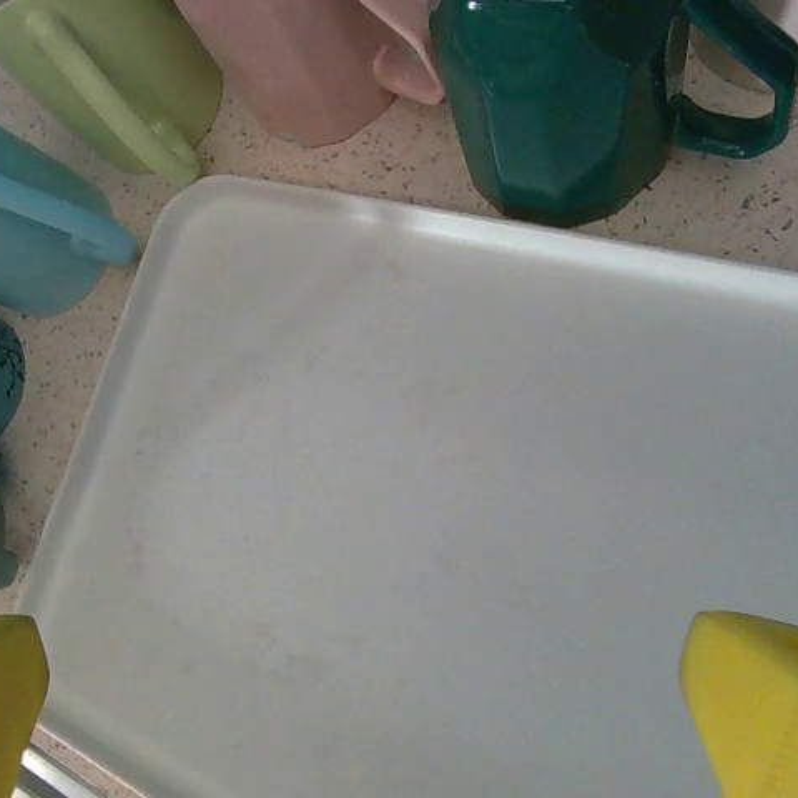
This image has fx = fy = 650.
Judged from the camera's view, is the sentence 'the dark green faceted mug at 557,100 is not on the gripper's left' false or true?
True

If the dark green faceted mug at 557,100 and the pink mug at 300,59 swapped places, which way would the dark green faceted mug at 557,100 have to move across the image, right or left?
Left

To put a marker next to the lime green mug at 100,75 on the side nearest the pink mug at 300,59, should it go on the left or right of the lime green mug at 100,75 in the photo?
Right

